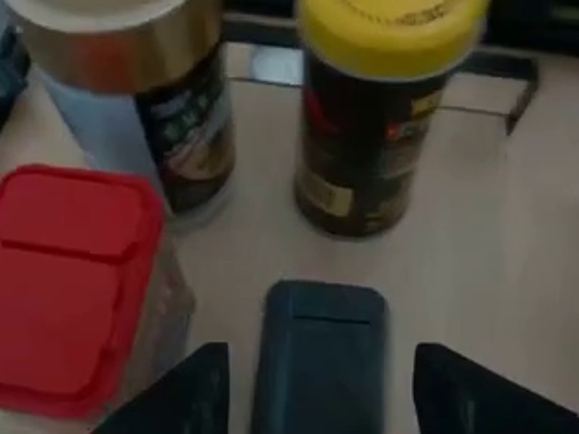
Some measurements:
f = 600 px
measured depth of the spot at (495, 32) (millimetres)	483
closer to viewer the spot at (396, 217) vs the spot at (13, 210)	spot at (13, 210)
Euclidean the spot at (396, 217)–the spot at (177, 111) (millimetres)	104
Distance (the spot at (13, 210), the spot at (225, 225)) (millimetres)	102
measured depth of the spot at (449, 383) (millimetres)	87
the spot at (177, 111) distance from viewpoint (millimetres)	182
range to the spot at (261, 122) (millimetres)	273
